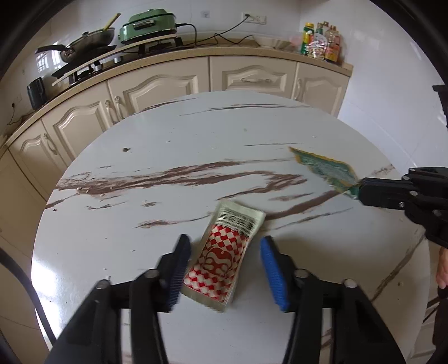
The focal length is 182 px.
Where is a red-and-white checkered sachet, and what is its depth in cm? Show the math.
Location: (224, 253)
Edges: (199, 244), (242, 262)
Size in pixels = sqrt((242 - 199)^2 + (262 - 244)^2) = 47 px
Actual size ≈ 3.4 cm
Depth = focal length * actual size / size in pixels = 182 * 3.4 / 47 = 13.2 cm
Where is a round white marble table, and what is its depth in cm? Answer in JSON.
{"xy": [167, 156], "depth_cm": 20.7}
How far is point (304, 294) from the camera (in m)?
0.065
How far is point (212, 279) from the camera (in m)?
0.117
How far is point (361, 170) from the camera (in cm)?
19.8
